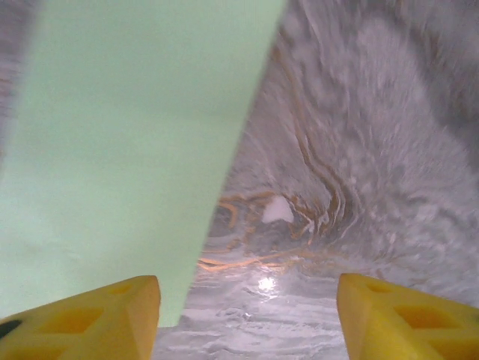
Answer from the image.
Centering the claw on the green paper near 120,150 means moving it 62 millimeters to the left and 23 millimeters up.
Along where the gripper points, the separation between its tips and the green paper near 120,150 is 65 millimeters.
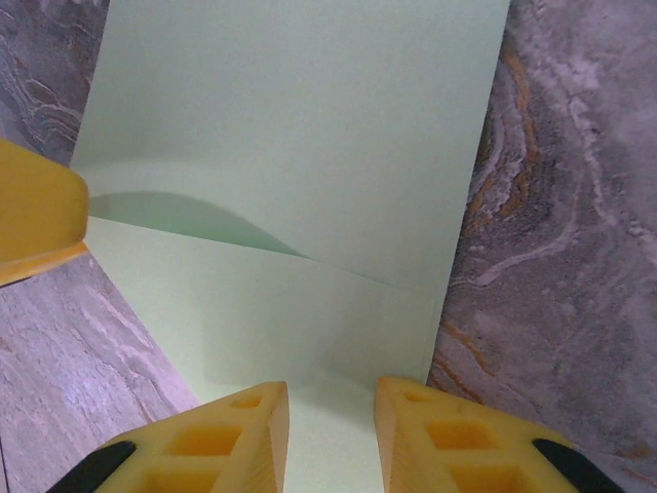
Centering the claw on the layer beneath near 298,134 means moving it 8 millimeters to the left and 56 millimeters up.
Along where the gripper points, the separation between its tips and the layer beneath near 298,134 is 25 millimeters.
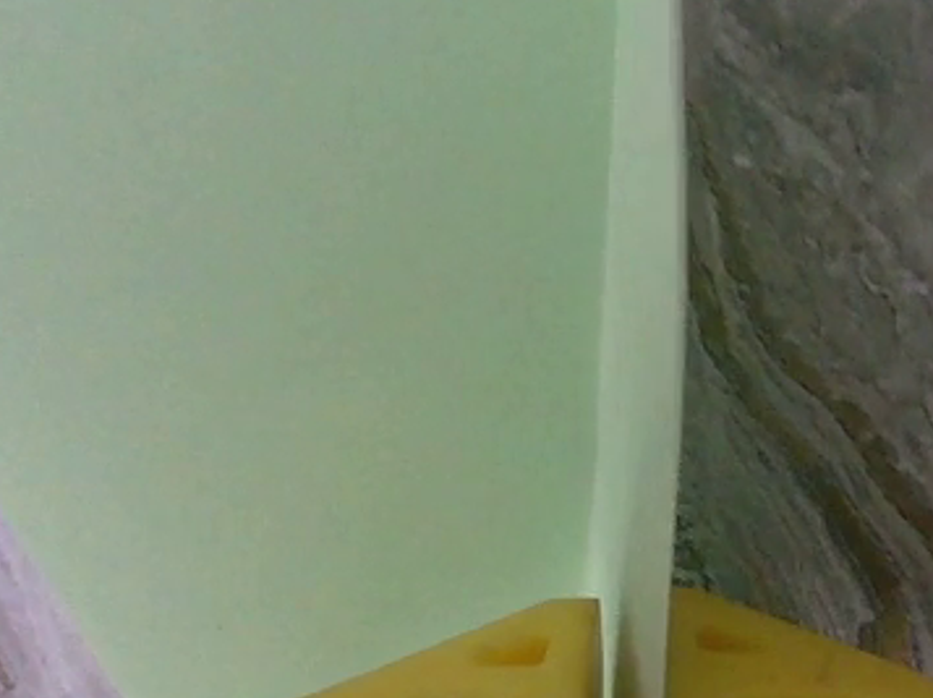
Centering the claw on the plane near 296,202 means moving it 48 millimeters to the left and 14 millimeters up.
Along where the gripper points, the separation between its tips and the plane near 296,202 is 73 millimeters.
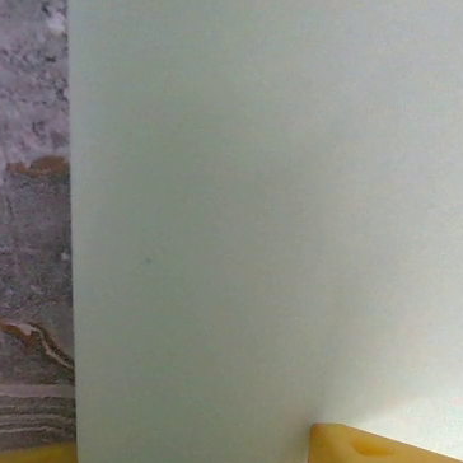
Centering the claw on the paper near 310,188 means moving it 17 millimeters to the right and 50 millimeters up.
